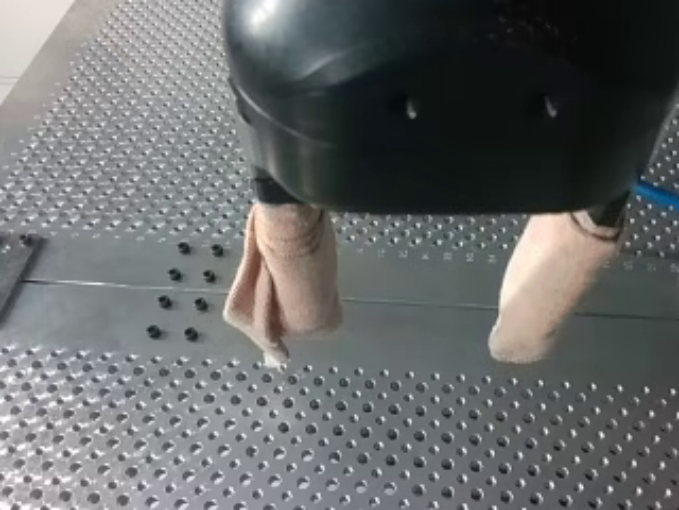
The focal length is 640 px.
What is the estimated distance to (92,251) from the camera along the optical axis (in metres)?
0.60

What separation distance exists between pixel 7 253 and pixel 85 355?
0.463 ft

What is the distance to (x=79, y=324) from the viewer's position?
54.8 cm

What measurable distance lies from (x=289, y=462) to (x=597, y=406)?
23.3cm

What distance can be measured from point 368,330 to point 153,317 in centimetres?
17.8

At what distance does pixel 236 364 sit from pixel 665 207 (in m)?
0.43

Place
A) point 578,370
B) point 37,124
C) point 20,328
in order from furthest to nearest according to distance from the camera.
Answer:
point 37,124 > point 20,328 > point 578,370

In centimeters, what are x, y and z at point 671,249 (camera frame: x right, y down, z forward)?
(30.3, -0.5, 57.0)

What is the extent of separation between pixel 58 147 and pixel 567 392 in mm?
555

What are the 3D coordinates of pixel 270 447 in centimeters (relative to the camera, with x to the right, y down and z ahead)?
(-5.0, 13.9, 46.6)

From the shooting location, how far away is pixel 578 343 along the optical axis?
0.51 m

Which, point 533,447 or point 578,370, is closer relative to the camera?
point 533,447

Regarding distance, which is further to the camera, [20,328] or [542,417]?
[20,328]

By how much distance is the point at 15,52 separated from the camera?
83.2 cm

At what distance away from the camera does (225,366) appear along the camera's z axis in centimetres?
51.3

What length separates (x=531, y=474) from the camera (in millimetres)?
441

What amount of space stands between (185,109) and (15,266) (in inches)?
9.87

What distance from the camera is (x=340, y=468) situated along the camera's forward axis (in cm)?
45.2

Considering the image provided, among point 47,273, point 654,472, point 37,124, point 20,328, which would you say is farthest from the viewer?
point 37,124

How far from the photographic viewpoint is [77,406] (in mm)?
496

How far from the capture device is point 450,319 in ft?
1.74

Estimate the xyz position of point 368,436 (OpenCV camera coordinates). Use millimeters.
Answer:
(21, 133, 467)

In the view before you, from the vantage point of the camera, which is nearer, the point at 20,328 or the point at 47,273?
the point at 20,328
